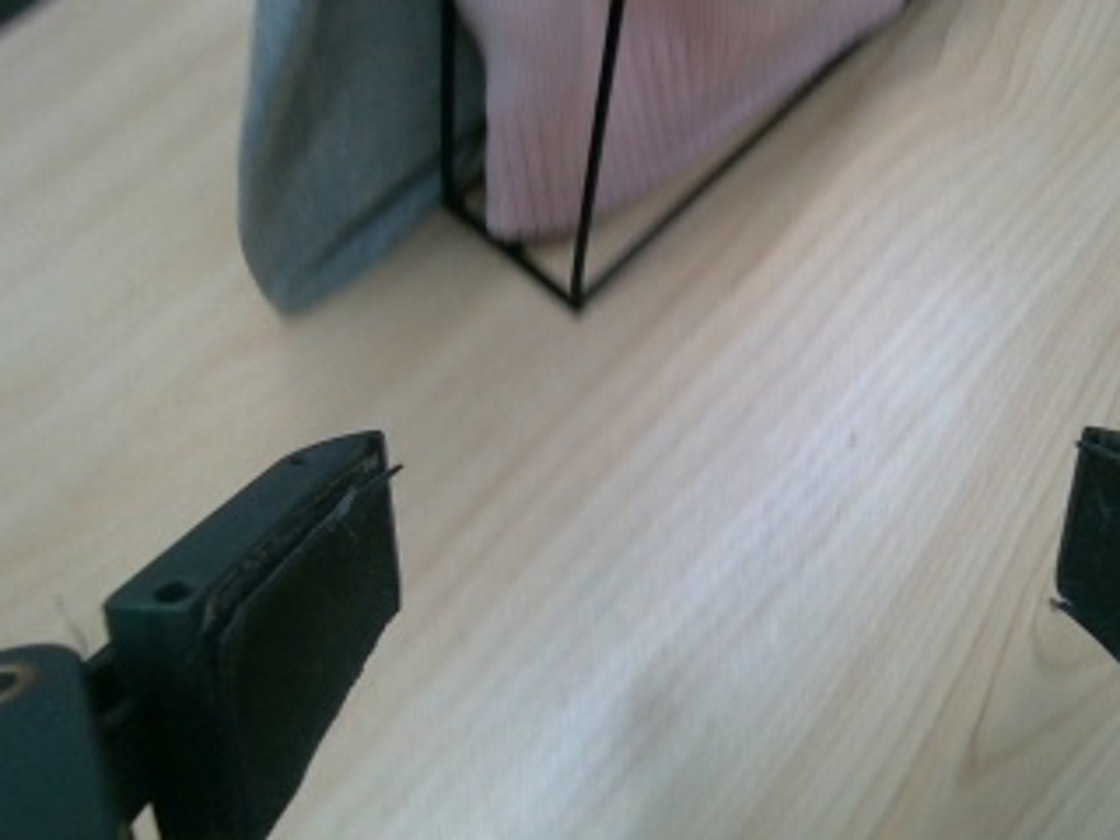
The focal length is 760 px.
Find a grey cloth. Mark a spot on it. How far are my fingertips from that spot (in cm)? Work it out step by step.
Where the fingertips would meet: pixel (710, 470), depth: about 11.4 cm
Grey cloth: pixel (337, 166), depth: about 22.4 cm
Forward = object depth - fingertip depth = 22.4 - 11.4 = 11.0 cm
Right of the fingertips: about -10.1 cm
Down from the fingertips: about -8.3 cm
Distance = sqrt(forward^2 + right^2 + down^2) = sqrt(11.0^2 + (-10.1)^2 + (-8.3)^2) = 17.1 cm
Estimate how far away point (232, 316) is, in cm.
25.0
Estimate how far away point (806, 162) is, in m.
0.241
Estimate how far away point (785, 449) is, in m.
0.203
